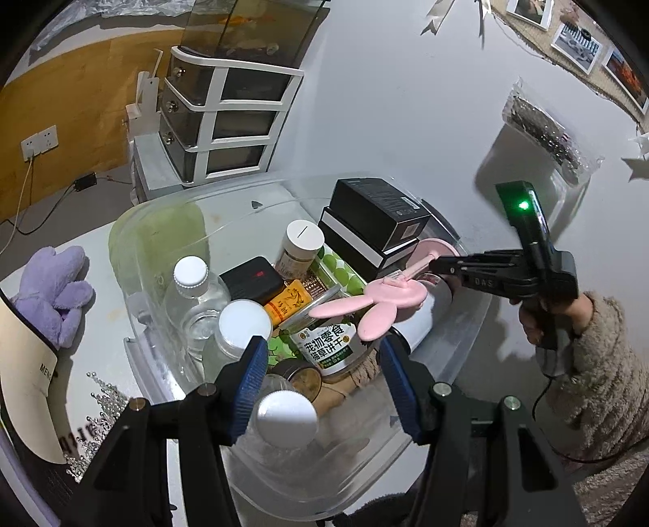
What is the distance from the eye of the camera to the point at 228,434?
0.204 ft

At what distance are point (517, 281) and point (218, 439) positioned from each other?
22.9 cm

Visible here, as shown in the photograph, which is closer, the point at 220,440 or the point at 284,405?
the point at 220,440

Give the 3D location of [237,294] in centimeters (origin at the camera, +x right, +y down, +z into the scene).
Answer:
(-10.1, 2.1, 28.4)

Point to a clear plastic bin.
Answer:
(458, 336)

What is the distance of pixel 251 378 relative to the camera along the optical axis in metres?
0.091

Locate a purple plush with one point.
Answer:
(52, 288)

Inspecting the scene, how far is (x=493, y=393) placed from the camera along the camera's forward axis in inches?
13.72

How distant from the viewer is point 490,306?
1.062ft

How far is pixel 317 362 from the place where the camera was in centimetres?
26.8

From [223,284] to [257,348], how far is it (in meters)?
0.156

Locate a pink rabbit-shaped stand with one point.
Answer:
(381,299)

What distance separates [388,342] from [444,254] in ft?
0.823

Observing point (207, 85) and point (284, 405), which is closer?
point (284, 405)

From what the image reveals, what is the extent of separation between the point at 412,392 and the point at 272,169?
24.16 inches

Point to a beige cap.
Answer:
(24, 376)

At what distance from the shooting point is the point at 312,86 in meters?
0.400

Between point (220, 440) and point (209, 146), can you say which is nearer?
point (220, 440)

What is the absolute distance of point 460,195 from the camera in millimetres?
312

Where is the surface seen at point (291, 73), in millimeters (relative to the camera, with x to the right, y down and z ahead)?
(-62, -409, 378)

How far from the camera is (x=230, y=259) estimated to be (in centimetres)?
40.4

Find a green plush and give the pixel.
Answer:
(158,235)
